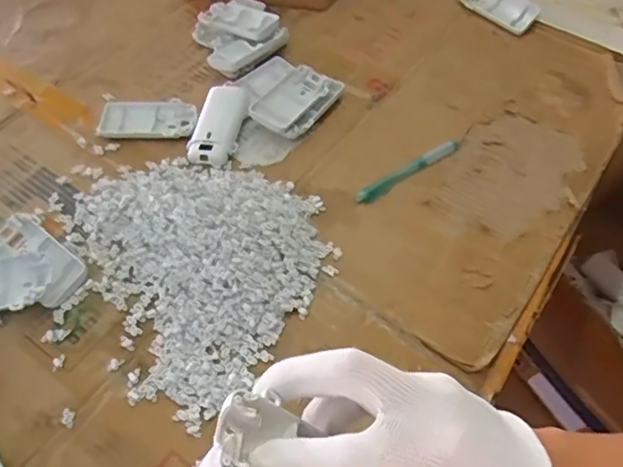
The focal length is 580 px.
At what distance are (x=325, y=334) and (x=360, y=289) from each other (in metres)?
0.051

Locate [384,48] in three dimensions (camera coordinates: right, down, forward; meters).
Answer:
(0.083, -0.212, 0.660)

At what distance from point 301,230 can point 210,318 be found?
112 mm

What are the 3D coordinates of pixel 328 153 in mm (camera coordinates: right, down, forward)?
(17, -80, 582)

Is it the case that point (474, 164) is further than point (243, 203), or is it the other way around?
point (474, 164)

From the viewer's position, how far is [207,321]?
463 millimetres

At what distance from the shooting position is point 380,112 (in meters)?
0.607

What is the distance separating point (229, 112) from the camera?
57.3 centimetres

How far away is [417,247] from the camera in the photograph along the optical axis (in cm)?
51.6

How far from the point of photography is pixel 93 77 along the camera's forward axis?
2.084 feet

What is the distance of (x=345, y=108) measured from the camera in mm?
619

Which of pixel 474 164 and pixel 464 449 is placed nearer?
pixel 464 449

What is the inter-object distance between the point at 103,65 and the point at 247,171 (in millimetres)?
231

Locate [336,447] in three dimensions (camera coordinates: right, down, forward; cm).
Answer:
(1.1, 9.3, 25.0)

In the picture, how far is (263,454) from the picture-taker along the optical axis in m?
0.254

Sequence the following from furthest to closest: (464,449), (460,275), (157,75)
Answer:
(157,75) > (460,275) > (464,449)

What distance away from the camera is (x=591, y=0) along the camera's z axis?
71.2cm

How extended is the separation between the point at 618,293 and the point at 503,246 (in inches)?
17.40

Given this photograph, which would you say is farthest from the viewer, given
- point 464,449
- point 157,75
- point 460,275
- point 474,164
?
point 157,75

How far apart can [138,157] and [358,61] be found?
0.874ft

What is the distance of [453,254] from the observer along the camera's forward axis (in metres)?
0.514

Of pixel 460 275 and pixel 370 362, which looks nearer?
pixel 370 362

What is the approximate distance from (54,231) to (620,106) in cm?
58.2
